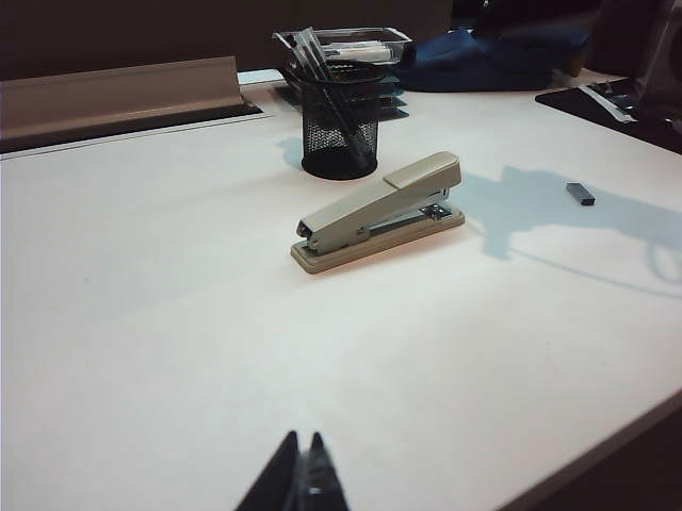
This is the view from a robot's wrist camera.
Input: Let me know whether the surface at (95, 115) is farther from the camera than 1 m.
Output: No
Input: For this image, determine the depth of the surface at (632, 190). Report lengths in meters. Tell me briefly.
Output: I'd say 0.490 m.
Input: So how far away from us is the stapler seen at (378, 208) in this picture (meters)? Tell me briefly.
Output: 0.378 m, roughly.
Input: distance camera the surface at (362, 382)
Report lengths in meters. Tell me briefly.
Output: The depth is 0.282 m.
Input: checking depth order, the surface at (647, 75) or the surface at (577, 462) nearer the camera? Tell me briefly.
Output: the surface at (577, 462)
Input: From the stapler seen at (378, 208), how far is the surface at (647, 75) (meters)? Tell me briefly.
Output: I'd say 0.543 m.
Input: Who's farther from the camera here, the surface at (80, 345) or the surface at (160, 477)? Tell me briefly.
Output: Looks like the surface at (80, 345).
